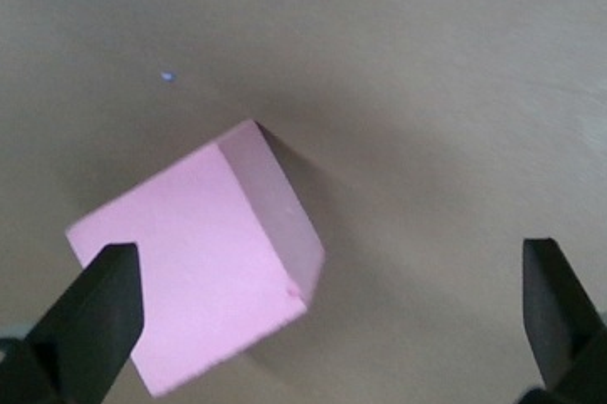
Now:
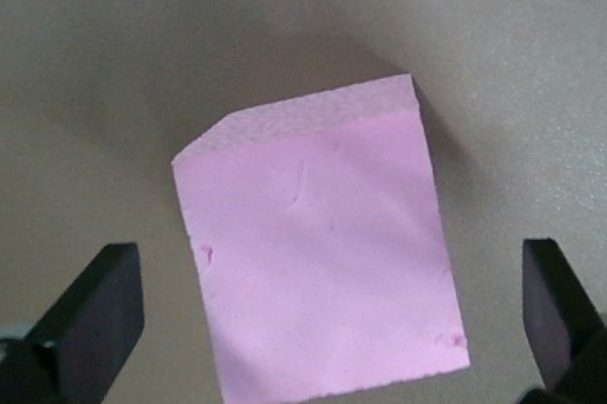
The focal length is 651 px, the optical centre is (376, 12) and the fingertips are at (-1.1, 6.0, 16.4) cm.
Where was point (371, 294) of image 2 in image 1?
[225, 279]
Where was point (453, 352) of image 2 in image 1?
[292, 303]
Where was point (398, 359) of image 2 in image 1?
[257, 319]
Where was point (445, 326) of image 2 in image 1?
[281, 285]
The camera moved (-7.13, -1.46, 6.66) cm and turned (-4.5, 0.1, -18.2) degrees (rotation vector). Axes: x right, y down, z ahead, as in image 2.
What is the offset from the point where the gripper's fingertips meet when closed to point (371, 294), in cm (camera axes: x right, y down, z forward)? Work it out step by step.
In image 1: (225, 279)
Lens distortion: small
With the camera's turn undone = (225, 279) rotated by (4.5, -0.1, 18.2) degrees = (162, 164)
Parallax in x = 162 - 371 = -209 px
Pixels from centre = 162 - 376 = -214 px
Depth = (focal length × move right - pixels from centre × move ahead) / parallax = (651 × (-7.13) - (-214) × 6.66) / (-209) = (-4641.63 - (-1425.24)) / (-209) = -3216.39 / (-209) = 15.4 cm
Right of the camera = (x - centre x) × depth / focal length = (371 - 376) × 15.4 / 651 = -0.1 cm
Down from the camera = (y - centre y) × depth / focal length = (294 - 12) × 15.4 / 651 = 6.7 cm
From the fingertips = (right, down, depth) - fingertips = (-0.1, 6.7, 15.4) - (-1.1, 6.0, 16.4) = (1.0, 0.7, -1.0) cm
If I closed now, would that point be between the fingertips? yes
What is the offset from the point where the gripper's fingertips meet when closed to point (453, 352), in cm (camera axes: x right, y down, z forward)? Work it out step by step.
In image 1: (292, 303)
Lens distortion: small
With the camera's turn undone = (292, 303) rotated by (4.5, -0.1, 18.2) degrees = (217, 205)
Parallax in x = 217 - 453 = -236 px
Pixels from centre = 217 - 376 = -159 px
Depth = (focal length × move right - pixels from centre × move ahead) / parallax = (651 × (-7.13) - (-159) × 6.66) / (-236) = (-4641.63 - (-1058.94)) / (-236) = -3582.69 / (-236) = 15.2 cm
Right of the camera = (x - centre x) × depth / focal length = (453 - 376) × 15.2 / 651 = 1.8 cm
Down from the camera = (y - centre y) × depth / focal length = (352 - 12) × 15.2 / 651 = 7.9 cm
From the fingertips = (right, down, depth) - fingertips = (1.8, 7.9, 15.2) - (-1.1, 6.0, 16.4) = (2.9, 1.9, -1.2) cm
If I closed now, would that point be between the fingertips? no
